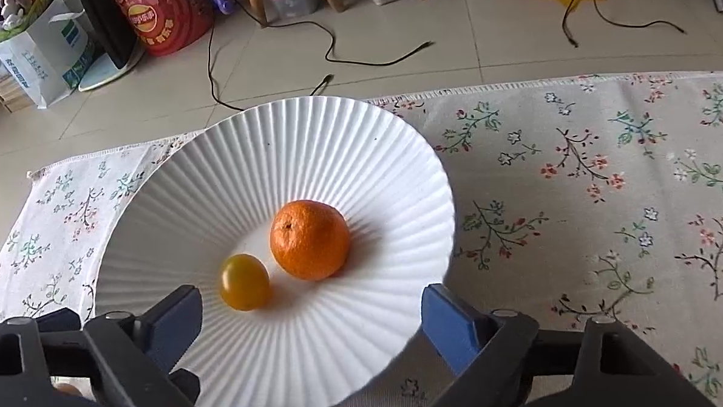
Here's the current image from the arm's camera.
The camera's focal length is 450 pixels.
width across the tangerine at (x=309, y=233)	1.6 inches
more distant of the white ribbed plate / the small yellow tomato at (x=242, y=285)	the small yellow tomato
the small yellow tomato at (x=242, y=285) real width	1.1 inches
distance between the small yellow tomato at (x=242, y=285) and the flowered cloth at (x=643, y=200)	9.1 inches
